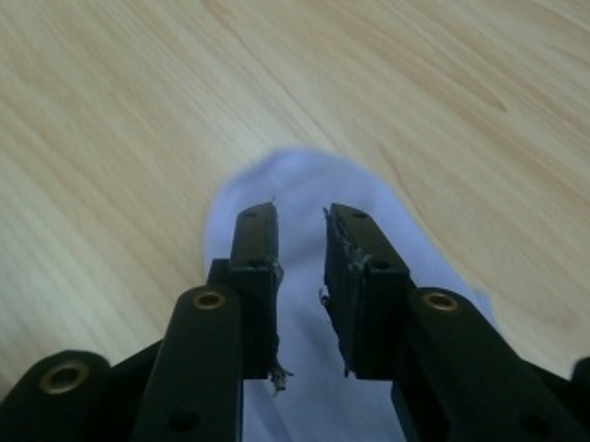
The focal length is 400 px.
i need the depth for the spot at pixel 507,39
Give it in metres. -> about 0.207 m
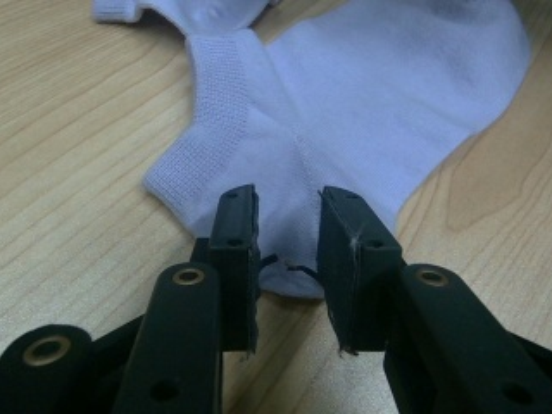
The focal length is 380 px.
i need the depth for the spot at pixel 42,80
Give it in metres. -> about 0.131 m
